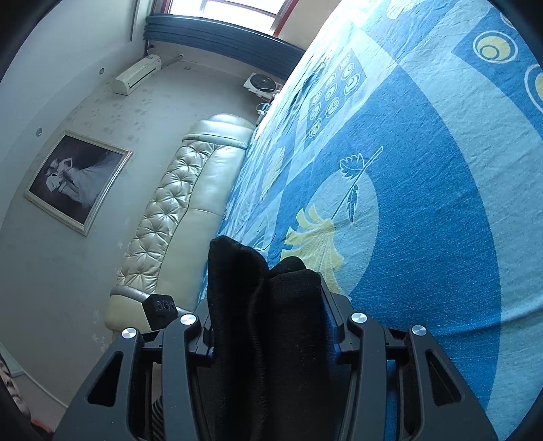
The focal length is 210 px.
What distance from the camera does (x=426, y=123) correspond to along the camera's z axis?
83 mm

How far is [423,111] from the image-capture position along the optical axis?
86 mm

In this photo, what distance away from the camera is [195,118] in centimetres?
190.6

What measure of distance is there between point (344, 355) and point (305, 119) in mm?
361

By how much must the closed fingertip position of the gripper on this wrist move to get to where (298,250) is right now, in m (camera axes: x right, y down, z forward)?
(0.021, -0.015, 0.061)

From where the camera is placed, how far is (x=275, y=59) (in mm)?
2102

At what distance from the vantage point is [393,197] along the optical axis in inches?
3.93

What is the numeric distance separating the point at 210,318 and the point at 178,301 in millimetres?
1123

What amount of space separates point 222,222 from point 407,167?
46.16 inches

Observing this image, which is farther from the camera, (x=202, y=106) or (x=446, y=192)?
(x=202, y=106)

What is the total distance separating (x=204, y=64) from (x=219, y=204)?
258.4 cm

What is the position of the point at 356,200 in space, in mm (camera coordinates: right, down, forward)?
(55, -18, 133)

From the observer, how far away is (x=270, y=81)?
221.1 cm

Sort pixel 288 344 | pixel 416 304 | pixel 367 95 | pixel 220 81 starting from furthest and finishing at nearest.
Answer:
pixel 220 81 → pixel 367 95 → pixel 288 344 → pixel 416 304

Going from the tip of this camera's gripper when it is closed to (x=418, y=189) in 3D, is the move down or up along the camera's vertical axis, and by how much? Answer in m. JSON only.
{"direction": "up", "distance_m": 0.055}

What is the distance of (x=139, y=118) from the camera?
1.664 metres

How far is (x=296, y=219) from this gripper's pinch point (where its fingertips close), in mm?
105

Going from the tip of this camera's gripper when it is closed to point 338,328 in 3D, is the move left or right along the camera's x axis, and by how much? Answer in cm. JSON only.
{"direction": "right", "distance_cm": 2.4}

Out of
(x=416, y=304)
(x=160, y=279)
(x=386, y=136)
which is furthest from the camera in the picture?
(x=160, y=279)

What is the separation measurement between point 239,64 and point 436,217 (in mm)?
3233

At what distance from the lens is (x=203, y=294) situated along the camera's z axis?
0.938 m

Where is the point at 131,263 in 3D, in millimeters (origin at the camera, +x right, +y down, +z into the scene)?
(-892, 230, 1058)

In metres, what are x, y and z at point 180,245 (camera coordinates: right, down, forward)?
(-0.566, 0.114, 1.156)

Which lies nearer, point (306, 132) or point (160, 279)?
point (306, 132)

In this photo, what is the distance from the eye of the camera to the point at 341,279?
0.391ft

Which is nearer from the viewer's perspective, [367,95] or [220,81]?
[367,95]

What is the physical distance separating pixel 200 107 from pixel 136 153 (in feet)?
2.999
